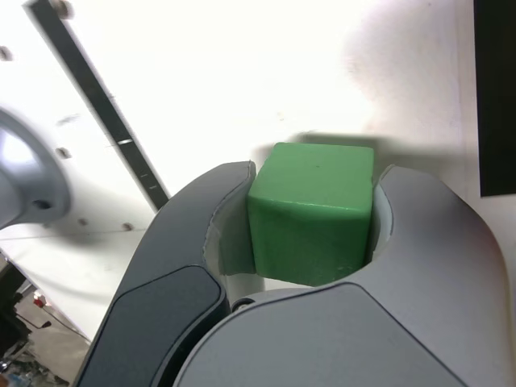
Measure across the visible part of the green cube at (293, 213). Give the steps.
True size ≈ 3.8 cm
Edge pixels: (248, 211), (371, 217)
Apparent size = √((371 − 248)² + (217 − 211)²) = 123 px
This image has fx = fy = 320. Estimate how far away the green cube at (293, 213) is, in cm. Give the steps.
Distance = focal length × true size / apparent size = 320 × 3.8 / 123 = 9.9 cm
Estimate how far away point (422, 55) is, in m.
0.114
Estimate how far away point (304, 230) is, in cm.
10.2
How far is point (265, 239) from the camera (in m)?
0.109
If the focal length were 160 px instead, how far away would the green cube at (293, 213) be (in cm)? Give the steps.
Distance = focal length × true size / apparent size = 160 × 3.8 / 123 = 4.9 cm
